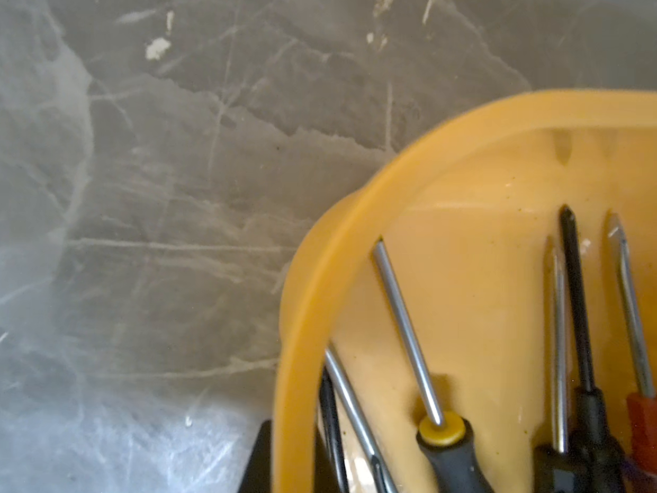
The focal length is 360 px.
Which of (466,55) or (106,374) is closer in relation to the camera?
(106,374)

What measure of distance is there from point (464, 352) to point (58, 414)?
0.129m

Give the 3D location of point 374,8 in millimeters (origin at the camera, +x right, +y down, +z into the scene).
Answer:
(13, -69, 111)

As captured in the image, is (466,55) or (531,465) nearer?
(466,55)

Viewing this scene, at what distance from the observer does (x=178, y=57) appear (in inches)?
3.72

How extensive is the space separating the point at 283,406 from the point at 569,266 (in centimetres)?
12.2

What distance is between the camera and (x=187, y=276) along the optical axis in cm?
10.1

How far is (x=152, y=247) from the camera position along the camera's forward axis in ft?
0.318

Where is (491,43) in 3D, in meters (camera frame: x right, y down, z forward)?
(0.052, -0.063, 0.124)

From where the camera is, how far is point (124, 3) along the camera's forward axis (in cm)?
8.9

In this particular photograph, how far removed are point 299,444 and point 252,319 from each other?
5.1 centimetres

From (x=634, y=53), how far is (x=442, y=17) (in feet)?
0.249

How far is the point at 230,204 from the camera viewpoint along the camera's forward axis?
103 millimetres

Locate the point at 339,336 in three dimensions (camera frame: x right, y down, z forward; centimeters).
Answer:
(0.3, 2.7, 11.5)

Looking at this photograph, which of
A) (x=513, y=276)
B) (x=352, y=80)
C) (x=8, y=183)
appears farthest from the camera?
(x=513, y=276)

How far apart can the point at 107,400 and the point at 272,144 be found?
0.086 metres

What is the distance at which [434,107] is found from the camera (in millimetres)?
121

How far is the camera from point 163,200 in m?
0.097

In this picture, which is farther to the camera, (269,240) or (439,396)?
(439,396)

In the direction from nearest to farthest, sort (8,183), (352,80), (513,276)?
(8,183), (352,80), (513,276)

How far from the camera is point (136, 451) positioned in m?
0.101

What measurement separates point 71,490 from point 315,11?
0.497 ft

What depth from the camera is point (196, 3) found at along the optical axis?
0.095m
